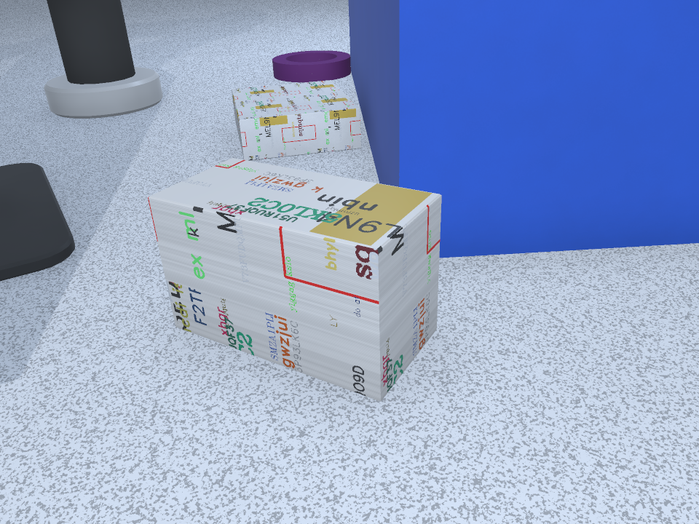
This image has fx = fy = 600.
What's nearer the camera in this picture, point column 637, row 286 or the box located at column 303, row 268?
a. the box located at column 303, row 268
b. point column 637, row 286
-> a
What's the z-distance of point column 609, row 379 from the camera?
a. 271 mm
b. 62 mm
c. 130 mm
-> a
Which is the far one, point column 330, row 282 or point column 683, row 193?
a. point column 330, row 282
b. point column 683, row 193
-> b
Point column 398, row 461 closer than 160 mm to the lens?
a. Yes
b. No
-> b
